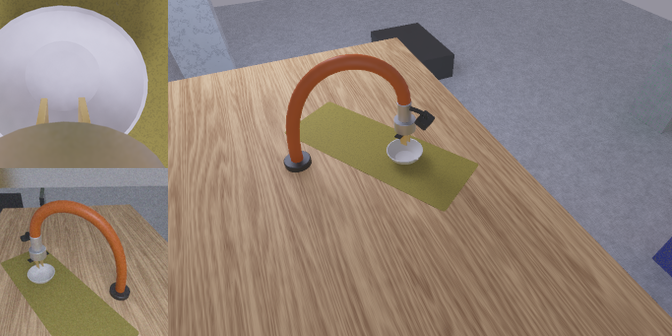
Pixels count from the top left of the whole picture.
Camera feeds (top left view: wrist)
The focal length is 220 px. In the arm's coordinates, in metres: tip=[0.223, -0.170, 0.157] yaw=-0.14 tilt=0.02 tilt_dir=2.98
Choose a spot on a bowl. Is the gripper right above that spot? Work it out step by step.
Bowl: pixel (61, 71)
Where the gripper would land: (63, 74)
Offset right in the image: about -0.001 m
Offset up in the image: about 0.003 m
Image right, in the arm's axes = (cos(yaw), sin(yaw)) = (cos(-0.14), sin(-0.14)) = (0.990, -0.140)
Image up, in the arm's axes = (-sin(yaw), cos(yaw)) = (0.140, 0.990)
Move = offset right * image right + offset up * image up = -0.001 * (0.990, -0.140) + 0.003 * (0.140, 0.990) = (-0.001, 0.003) m
New position = tip + move = (0.223, -0.170) + (-0.001, 0.003) = (0.222, -0.167) m
Length of the move = sqrt((-0.001)^2 + 0.003^2) = 0.003 m
Lined up (within 0.02 m)? 0.003 < 0.02, so yes
